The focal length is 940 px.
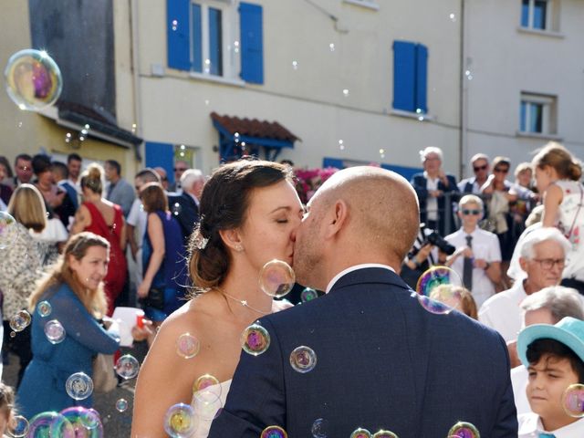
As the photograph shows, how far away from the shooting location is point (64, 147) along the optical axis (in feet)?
39.8

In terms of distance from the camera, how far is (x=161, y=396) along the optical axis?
2746 millimetres

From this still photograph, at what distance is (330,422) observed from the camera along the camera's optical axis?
2084 millimetres

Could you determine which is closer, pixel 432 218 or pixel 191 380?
pixel 191 380

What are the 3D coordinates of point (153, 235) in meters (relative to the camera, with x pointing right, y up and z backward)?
(-1.05, -0.13, -7.14)

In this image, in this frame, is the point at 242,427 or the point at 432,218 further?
the point at 432,218

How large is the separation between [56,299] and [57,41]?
7911mm

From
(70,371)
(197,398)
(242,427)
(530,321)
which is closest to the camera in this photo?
(242,427)

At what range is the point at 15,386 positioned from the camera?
6.69 meters

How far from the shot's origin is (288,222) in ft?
9.65

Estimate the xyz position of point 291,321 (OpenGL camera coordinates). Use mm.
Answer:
(-1, -232, -2119)

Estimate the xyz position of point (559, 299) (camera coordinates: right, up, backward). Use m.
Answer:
(1.13, -0.34, -3.96)

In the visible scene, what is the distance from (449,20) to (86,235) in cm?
1316

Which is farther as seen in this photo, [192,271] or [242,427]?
[192,271]

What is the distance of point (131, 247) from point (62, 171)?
1.12 metres

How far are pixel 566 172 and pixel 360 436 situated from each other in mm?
4616

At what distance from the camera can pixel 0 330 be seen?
5.75 metres

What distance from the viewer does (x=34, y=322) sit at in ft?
16.5

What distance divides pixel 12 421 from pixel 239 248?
153 cm

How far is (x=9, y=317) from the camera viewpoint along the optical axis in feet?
20.4

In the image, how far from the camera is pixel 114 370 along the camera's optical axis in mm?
5625

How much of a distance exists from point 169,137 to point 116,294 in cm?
552

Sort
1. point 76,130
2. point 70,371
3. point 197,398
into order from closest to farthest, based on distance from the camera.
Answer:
point 197,398
point 70,371
point 76,130
